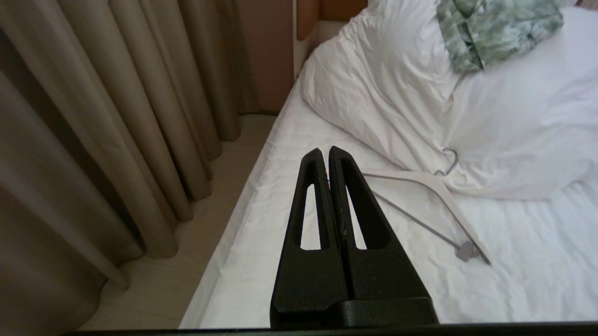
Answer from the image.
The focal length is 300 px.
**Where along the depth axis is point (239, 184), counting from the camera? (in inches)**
71.3

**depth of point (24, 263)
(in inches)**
38.7

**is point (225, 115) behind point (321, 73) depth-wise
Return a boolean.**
true

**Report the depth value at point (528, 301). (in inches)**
26.2

